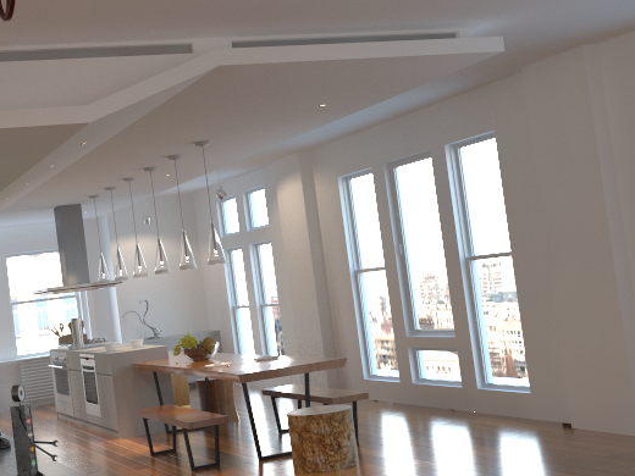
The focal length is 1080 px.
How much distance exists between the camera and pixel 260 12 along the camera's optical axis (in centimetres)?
545

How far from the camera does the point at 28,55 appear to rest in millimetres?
5436

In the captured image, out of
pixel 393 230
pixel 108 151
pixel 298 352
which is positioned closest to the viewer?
pixel 108 151

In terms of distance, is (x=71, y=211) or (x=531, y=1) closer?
(x=531, y=1)

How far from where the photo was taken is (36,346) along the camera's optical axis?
15.0m

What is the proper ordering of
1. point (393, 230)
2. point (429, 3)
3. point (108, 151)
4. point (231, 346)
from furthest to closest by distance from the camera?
1. point (231, 346)
2. point (393, 230)
3. point (108, 151)
4. point (429, 3)

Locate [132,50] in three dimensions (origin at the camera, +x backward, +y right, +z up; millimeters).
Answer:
(-5682, -982, 997)

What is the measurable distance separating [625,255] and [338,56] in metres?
2.84

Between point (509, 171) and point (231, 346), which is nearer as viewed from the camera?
point (509, 171)

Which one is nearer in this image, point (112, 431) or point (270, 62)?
point (270, 62)

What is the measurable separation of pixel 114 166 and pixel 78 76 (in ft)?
13.2

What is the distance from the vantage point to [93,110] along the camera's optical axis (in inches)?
212

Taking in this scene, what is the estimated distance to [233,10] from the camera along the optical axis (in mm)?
5316

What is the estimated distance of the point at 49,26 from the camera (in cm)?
509

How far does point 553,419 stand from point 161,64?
180 inches

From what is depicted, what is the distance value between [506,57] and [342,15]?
236cm

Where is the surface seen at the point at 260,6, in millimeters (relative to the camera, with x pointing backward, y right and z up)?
(-5325, -281, 1139)

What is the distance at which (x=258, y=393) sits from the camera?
43.0ft

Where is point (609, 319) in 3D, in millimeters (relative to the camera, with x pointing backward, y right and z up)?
(-7755, 2009, -561)

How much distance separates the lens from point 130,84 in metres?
5.62

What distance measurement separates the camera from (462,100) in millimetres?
9281

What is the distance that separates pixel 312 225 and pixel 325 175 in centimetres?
61

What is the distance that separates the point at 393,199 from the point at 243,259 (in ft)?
12.8
